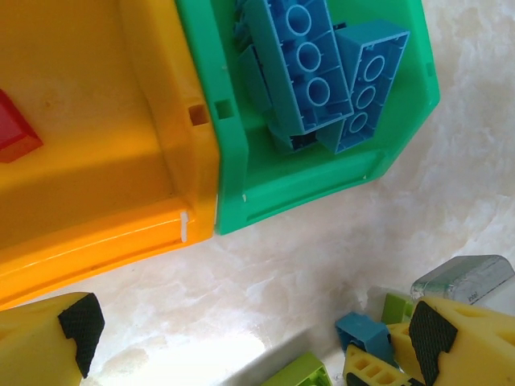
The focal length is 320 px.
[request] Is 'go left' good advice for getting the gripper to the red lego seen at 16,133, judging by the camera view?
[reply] yes
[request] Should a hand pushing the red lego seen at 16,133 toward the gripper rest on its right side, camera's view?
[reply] no
